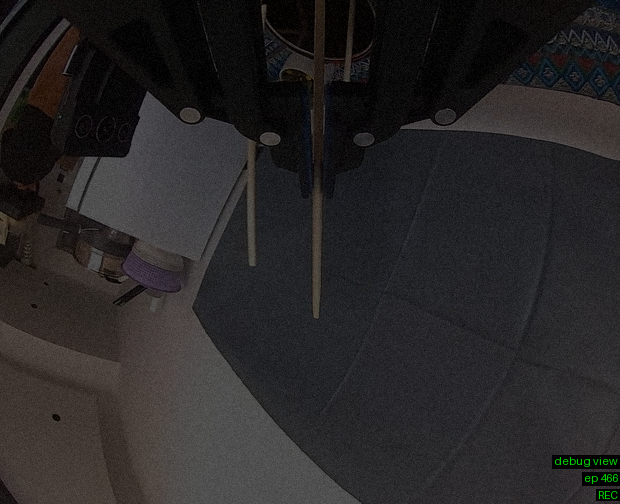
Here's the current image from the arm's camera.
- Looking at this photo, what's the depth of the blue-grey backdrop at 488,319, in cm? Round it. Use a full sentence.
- Relative to the camera, the blue-grey backdrop at 488,319 sits at a depth of 25cm.
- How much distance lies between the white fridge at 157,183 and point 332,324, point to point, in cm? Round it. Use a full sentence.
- The distance of the white fridge at 157,183 from point 332,324 is about 67cm.
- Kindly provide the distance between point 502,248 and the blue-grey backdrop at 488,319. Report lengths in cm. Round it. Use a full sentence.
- In the real scene, point 502,248 and the blue-grey backdrop at 488,319 are separated by 9cm, point to point.
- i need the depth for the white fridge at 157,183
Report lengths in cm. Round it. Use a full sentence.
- In this image, the depth of the white fridge at 157,183 is roughly 69cm.
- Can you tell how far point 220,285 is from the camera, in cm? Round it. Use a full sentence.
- Point 220,285 appears at a camera distance of 70cm.
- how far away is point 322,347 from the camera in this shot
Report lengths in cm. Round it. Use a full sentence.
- Point 322,347 lies at roughly 41cm from the camera.
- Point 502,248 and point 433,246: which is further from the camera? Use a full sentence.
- Of point 502,248 and point 433,246, the camera is farther from point 433,246.
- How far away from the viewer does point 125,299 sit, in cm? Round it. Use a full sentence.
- Point 125,299 sits 63cm from the camera.
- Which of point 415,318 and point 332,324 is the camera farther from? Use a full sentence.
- Of point 415,318 and point 332,324, the camera is farther from point 332,324.
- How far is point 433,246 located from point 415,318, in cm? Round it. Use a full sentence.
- The estimated distance from point 415,318 to point 433,246 is 10cm.
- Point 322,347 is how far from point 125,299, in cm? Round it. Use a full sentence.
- The distance from point 125,299 to point 322,347 is 62cm.
